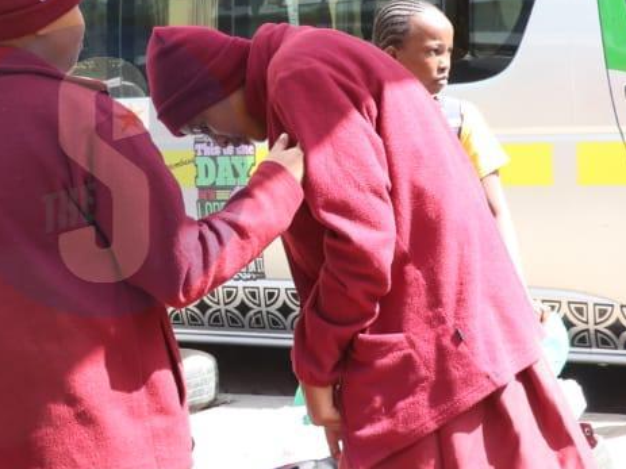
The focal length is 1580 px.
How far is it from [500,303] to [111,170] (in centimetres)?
86

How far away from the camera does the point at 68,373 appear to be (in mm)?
2575

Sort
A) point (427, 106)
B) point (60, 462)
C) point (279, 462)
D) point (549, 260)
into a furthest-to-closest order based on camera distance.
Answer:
point (549, 260) > point (279, 462) > point (427, 106) > point (60, 462)

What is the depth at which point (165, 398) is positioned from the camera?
2.70 metres

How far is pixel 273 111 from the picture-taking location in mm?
2906

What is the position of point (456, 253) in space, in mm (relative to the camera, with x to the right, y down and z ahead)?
(259, 34, 2965)

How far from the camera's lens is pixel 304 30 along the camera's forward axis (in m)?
3.00

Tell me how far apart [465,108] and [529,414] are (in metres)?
1.76

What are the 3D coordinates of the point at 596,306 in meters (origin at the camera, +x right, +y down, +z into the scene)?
(1.22, 0.31, 7.12)

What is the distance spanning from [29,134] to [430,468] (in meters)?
0.97

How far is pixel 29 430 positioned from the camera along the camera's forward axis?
8.41ft

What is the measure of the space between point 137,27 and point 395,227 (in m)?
5.33

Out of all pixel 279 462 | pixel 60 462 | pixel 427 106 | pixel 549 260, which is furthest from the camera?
pixel 549 260

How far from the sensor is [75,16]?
2.81 meters

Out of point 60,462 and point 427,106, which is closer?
point 60,462

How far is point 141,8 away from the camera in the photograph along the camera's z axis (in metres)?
8.01

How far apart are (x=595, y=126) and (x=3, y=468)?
478 cm

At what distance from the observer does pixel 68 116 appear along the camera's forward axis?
8.57ft

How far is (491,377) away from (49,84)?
0.98 m

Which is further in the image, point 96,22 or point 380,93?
point 96,22

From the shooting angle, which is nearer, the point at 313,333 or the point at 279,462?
the point at 313,333

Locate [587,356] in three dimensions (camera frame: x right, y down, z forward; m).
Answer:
(1.19, 0.53, 7.19)

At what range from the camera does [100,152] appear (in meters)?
2.61
